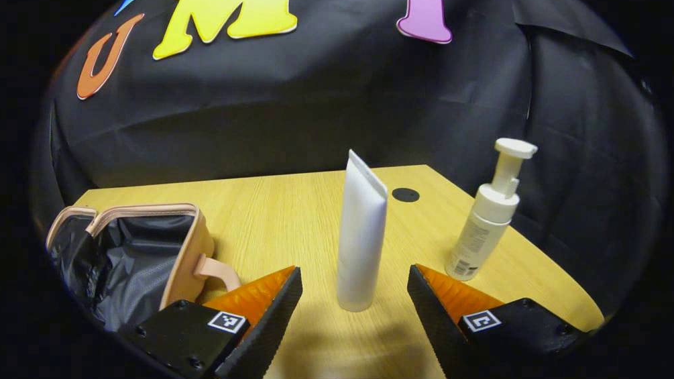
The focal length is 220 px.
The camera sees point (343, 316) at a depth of 17 centimeters.
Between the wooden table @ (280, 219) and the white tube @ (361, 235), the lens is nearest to the white tube.
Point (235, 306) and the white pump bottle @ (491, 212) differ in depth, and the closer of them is point (235, 306).
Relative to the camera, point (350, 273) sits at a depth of 15 centimeters.
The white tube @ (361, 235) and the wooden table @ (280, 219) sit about 22 centimeters from each other.
